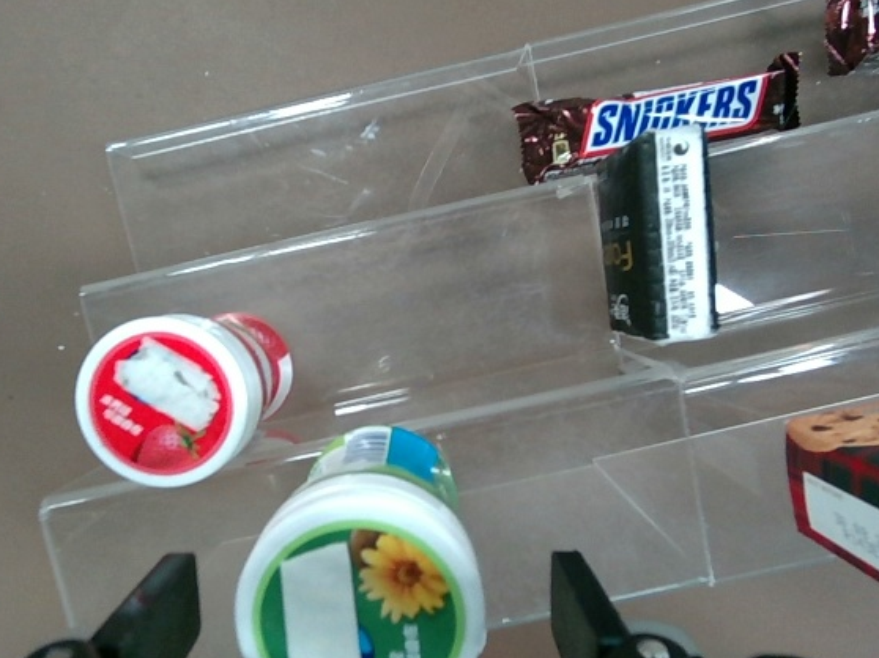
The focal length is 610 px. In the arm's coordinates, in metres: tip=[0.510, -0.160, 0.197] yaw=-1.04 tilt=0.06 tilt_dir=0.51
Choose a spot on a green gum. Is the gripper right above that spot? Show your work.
Green gum: at (361, 602)
Going straight down, the gripper lands at: (377, 558)
Error right in the picture ~ -0.001 m
Error up in the picture ~ 0.002 m
Picture right, in the arm's axes = (cos(yaw), sin(yaw)) = (cos(-1.04), sin(-1.04)) = (0.506, -0.862)
Picture up, in the arm's axes = (-sin(yaw), cos(yaw)) = (0.862, 0.506)
Move = error right * picture right + error up * picture up = -0.001 * (0.506, -0.862) + 0.002 * (0.862, 0.506) = (0.001, 0.002) m
New position = tip + move = (0.510, -0.160) + (0.001, 0.002) = (0.511, -0.158) m
Length of the move = sqrt(0.001**2 + 0.002**2) = 0.002 m
Lined up (within 0.02 m)? 0.002 < 0.02, so yes
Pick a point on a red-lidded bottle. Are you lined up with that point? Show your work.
Red-lidded bottle: at (174, 397)
Going straight down, the gripper lands at: (377, 558)
Error right in the picture ~ -0.064 m
Error up in the picture ~ 0.037 m
Picture right, in the arm's axes = (cos(yaw), sin(yaw)) = (cos(-1.04), sin(-1.04)) = (0.506, -0.862)
Picture up, in the arm's axes = (-sin(yaw), cos(yaw)) = (0.862, 0.506)
Move = error right * picture right + error up * picture up = -0.064 * (0.506, -0.862) + 0.037 * (0.862, 0.506) = (0.000, 0.074) m
New position = tip + move = (0.510, -0.160) + (0.000, 0.074) = (0.510, -0.086) m
Length of the move = sqrt(0.000**2 + 0.074**2) = 0.074 m
Lined up (within 0.02 m)? 0.074 >= 0.02, so no
